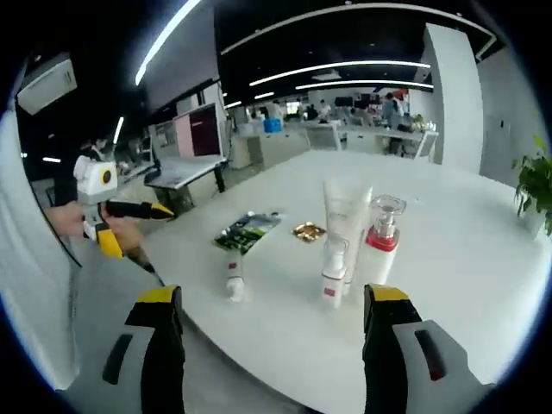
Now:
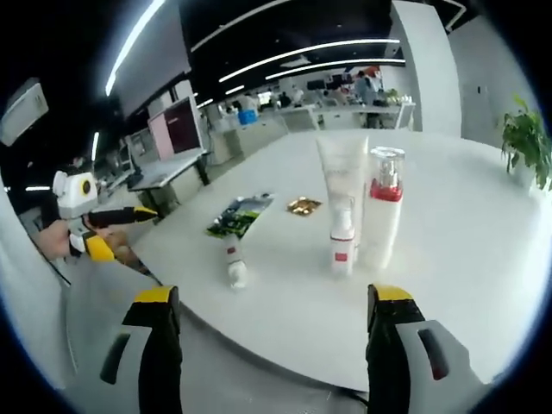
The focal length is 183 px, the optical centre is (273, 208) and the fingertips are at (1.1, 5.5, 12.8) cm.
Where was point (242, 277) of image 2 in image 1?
[238, 292]
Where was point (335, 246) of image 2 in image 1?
[325, 281]
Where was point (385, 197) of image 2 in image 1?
[380, 246]
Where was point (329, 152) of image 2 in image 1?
[332, 194]
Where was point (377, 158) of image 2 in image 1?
[377, 209]
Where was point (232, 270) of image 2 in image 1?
[230, 284]
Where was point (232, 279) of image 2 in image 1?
[229, 293]
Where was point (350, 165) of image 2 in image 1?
[350, 210]
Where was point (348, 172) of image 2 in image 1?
[347, 217]
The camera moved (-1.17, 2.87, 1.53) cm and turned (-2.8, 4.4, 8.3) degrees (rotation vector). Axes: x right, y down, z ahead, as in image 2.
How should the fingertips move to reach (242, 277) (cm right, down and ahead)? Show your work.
In image 1: (238, 292)
Lens distortion: too large to triangulate
Estimated depth ≈ 25.8 cm
Right of the camera ≈ -4.6 cm
Down from the camera ≈ 10.4 cm
Offset = (right, down, depth) - fingertips = (-4.6, 10.4, 25.8) - (1.1, 5.5, 12.8) = (-5.7, 4.9, 13.0) cm
Between the fingers? no
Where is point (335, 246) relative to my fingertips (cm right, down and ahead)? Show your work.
In image 1: (325, 281)
Lens distortion: too large to triangulate
Estimated depth ≈ 20.1 cm
Right of the camera ≈ 7.2 cm
Down from the camera ≈ 4.4 cm
Offset = (right, down, depth) - fingertips = (7.2, 4.4, 20.1) - (1.1, 5.5, 12.8) = (6.1, -1.1, 7.3) cm
Between the fingers? no
